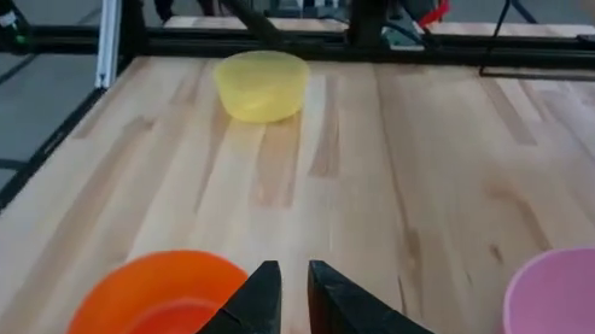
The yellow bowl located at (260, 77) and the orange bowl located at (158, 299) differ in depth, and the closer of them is the orange bowl.
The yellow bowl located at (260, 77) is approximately 10 cm in width.
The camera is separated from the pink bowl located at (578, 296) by 22 cm.
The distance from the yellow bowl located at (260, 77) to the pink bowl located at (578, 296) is 41 cm.
